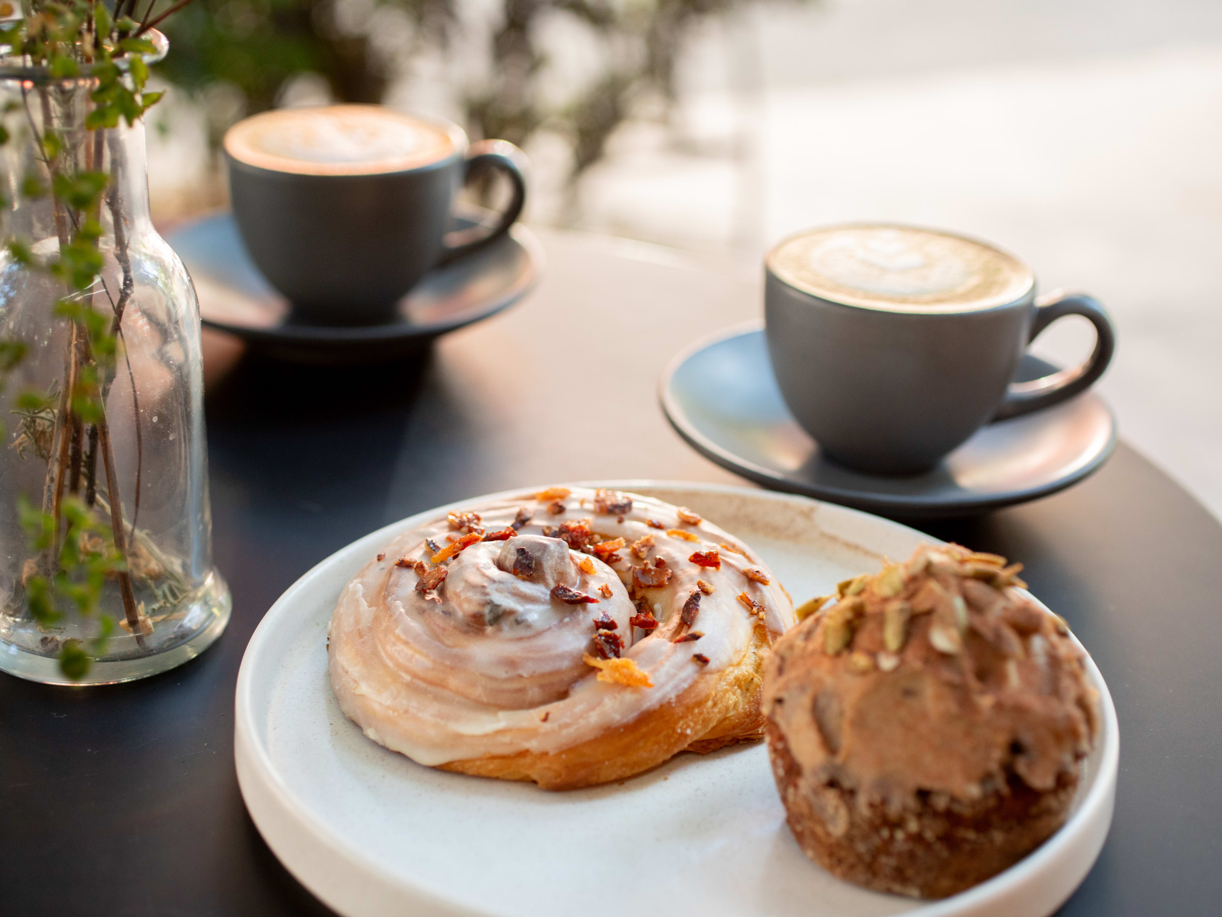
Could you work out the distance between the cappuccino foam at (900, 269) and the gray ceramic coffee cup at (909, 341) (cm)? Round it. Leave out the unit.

4

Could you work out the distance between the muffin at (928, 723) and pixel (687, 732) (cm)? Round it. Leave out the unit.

7

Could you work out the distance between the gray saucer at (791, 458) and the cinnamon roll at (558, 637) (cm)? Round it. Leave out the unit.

17

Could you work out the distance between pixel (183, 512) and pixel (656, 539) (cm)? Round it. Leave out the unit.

13

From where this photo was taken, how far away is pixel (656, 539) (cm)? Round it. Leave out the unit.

47

